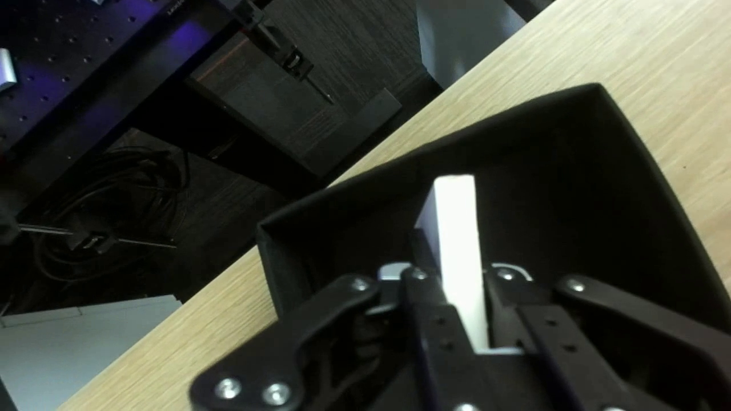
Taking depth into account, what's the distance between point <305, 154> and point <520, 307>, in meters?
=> Measured in 3D, the distance from point <305, 154> to point <520, 307> is 0.965 m.
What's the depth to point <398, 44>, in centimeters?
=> The camera is separated from point <398, 44> by 105.2 cm.
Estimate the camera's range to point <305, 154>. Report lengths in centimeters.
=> From where the picture was taken, point <305, 154> is about 103.8 cm away.
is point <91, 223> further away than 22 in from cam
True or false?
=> false
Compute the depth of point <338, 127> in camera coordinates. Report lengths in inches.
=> The z-distance from the camera to point <338, 127> is 41.8 in.
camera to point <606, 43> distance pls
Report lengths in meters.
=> From the lens, point <606, 43> is about 0.231 m away.
